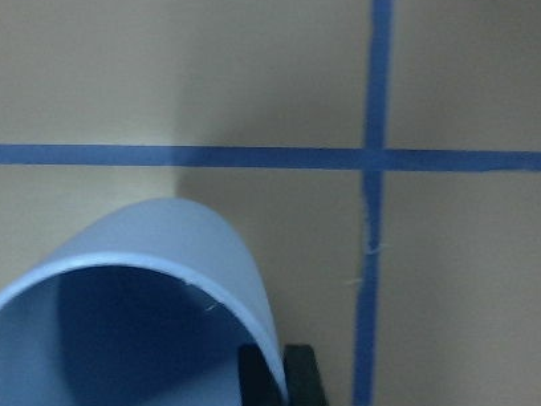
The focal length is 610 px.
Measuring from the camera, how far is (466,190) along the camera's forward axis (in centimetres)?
29.2

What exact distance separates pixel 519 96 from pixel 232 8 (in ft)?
0.452

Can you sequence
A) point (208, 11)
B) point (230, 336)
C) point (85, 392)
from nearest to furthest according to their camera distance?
point (85, 392) → point (230, 336) → point (208, 11)

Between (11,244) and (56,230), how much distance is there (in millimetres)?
25

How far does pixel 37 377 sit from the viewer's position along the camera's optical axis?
179 millimetres

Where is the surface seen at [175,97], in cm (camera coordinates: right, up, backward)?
(-4.6, 5.1, -29.0)

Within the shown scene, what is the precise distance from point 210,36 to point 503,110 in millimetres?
140

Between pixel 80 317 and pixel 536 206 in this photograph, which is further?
pixel 536 206

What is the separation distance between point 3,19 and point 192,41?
9.5 cm

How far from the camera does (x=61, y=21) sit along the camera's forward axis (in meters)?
0.287

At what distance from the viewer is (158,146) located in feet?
0.965

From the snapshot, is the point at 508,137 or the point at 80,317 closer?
the point at 80,317

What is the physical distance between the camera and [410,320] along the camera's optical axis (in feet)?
0.986

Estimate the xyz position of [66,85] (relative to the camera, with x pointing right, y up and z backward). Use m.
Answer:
(-0.100, 0.057, -0.291)

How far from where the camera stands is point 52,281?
195 millimetres

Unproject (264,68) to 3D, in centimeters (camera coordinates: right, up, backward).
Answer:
(-0.3, 6.4, -28.7)

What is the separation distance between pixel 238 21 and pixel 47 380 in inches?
7.06

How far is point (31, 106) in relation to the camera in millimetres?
293

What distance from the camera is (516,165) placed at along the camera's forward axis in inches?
11.40

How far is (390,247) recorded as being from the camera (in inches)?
11.67

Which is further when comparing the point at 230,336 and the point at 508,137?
the point at 508,137

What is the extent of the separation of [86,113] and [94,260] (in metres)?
0.174

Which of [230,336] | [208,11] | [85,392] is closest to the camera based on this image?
[85,392]
